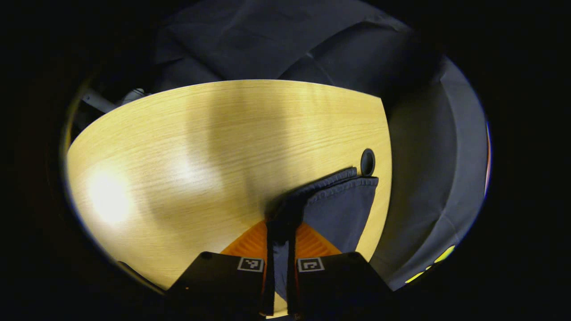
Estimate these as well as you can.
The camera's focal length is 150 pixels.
What's the range from the camera to point [379, 204] (inches)?
=> 10.4 inches.
Distance of point [372, 248] from the lens (inches)?
=> 12.3 inches.
If you measured from the camera, would point [308, 139] or point [210, 206] be closer?
=> Point [210, 206].
